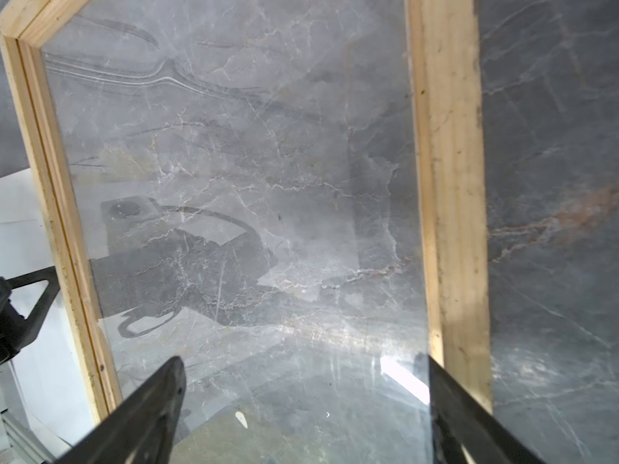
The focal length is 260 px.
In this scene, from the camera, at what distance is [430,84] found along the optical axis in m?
0.098

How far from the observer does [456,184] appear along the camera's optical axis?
0.102 m

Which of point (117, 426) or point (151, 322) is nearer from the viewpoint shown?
point (117, 426)

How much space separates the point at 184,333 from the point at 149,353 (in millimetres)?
60

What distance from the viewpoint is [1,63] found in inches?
9.95

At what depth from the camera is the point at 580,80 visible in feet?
0.275

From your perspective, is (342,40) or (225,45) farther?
(225,45)

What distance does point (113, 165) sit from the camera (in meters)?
0.200

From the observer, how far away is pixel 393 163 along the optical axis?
113 mm

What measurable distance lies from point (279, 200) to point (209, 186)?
0.051 metres

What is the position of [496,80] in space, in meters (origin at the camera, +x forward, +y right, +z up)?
(0.092, 0.065, 0.050)

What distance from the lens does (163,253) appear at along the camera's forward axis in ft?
0.637

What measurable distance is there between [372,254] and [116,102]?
207 millimetres

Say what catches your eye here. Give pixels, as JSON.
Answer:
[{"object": "clear pane", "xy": [240, 161]}]

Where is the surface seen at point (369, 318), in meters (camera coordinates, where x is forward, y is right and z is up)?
(0.132, 0.029, -0.039)

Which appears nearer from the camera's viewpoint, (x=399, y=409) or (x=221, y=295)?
(x=399, y=409)

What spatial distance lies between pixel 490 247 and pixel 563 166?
0.033 metres

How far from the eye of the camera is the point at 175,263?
0.190 m
